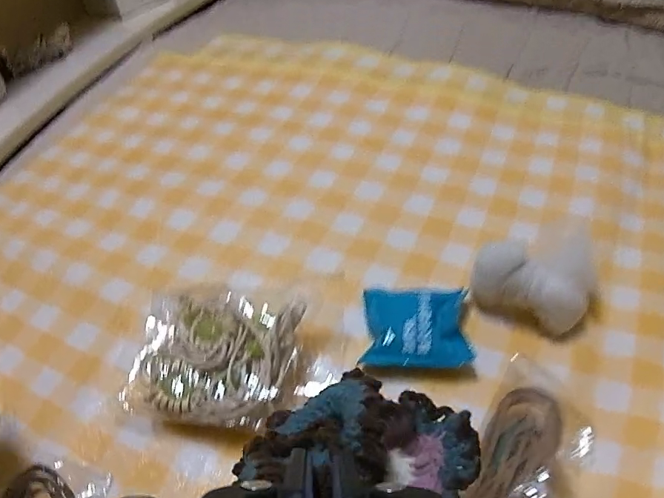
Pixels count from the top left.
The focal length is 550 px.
(1) Would a gripper entering from the right border of the photo reach the white bone-shaped soft toy sooner than one entering from the left border?
Solution: yes
(2) If you're looking at the white bone-shaped soft toy in the image and want to look at the blue packet located at (415, 327) next, which way do you shift your gaze, right or left?
Solution: left
